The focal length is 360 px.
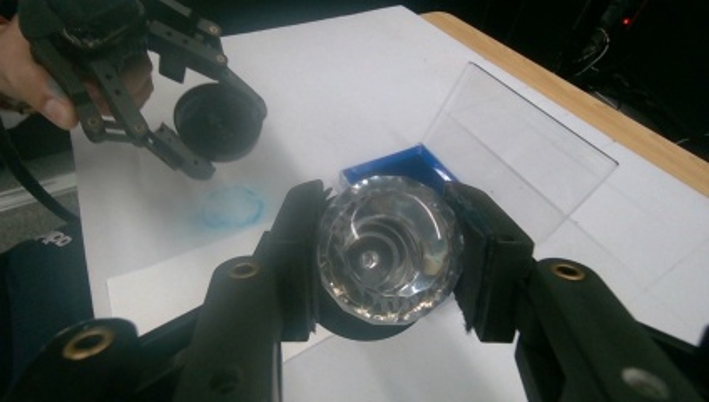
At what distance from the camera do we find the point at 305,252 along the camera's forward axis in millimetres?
75

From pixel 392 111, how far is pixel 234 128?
0.212 m

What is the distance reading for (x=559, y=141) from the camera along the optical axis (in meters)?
0.252

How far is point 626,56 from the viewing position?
5.397ft

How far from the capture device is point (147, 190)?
0.302 m

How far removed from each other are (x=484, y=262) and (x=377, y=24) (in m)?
0.551

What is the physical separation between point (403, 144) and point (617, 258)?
0.205 meters

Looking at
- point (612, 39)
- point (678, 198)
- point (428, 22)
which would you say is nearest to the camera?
point (678, 198)

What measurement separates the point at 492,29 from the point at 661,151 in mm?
1183

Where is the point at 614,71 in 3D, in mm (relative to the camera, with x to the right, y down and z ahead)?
(1234, -613, 1707)

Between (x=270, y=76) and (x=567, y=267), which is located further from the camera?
(x=270, y=76)

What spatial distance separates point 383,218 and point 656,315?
27.9 centimetres

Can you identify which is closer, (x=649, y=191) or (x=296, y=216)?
(x=296, y=216)

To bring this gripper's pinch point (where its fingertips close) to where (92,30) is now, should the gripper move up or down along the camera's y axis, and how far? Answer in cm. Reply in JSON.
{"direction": "up", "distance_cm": 10.1}

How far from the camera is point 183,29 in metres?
0.242

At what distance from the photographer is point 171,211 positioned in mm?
289

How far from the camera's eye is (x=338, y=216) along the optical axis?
0.280 feet

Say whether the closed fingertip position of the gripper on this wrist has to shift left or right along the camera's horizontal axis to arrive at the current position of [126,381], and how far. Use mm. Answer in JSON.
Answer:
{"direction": "left", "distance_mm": 43}

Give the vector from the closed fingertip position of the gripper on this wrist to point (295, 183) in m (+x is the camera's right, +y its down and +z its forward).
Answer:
(-0.060, -0.022, 0.206)

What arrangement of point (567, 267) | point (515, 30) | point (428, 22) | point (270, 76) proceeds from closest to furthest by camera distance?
1. point (567, 267)
2. point (270, 76)
3. point (428, 22)
4. point (515, 30)

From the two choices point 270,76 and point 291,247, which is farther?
point 270,76

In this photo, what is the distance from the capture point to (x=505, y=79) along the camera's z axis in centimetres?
46.6

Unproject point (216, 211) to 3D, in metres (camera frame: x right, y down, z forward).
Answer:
(-0.110, 0.009, 0.292)

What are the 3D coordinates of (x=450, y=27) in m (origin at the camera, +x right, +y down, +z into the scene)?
(0.161, -0.288, 0.603)

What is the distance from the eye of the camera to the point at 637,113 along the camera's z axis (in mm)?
1637

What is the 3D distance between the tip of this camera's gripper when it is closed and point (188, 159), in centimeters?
15.4

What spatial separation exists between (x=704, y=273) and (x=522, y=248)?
32.3 cm
